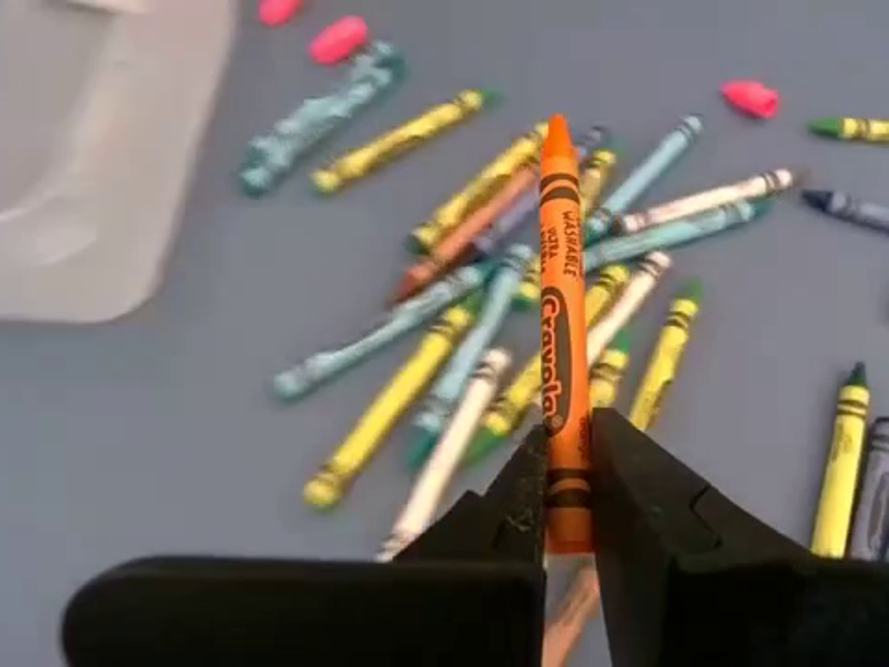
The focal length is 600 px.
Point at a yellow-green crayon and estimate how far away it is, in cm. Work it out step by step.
Location: (326, 488)
Endpoints: (312, 505), (477, 295)
Span in the image = √((477 - 312)² + (505 - 295)²) = 267 px
Physical span ≈ 8.7 cm
Distance = focal length × physical span / span in the image = 600 × 8.7 / 267 = 19.6 cm
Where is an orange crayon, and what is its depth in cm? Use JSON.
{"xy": [562, 249], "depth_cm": 11.6}
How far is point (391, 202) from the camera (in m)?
0.23
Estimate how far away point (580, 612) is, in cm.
16.9
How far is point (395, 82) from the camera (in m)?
0.26
